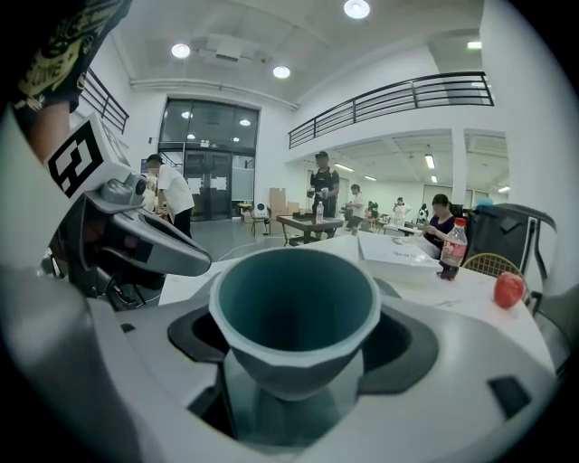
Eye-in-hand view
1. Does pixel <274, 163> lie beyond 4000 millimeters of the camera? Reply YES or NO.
YES
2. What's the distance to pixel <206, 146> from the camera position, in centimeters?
396.1 centimeters or so.
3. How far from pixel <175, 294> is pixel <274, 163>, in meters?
It comes to 5.794 meters.
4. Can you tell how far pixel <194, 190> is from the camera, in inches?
163.7 inches from the camera.
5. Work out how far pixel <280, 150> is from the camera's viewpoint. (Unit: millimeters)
That's 5189 millimeters.
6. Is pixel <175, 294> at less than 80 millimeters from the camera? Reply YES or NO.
NO
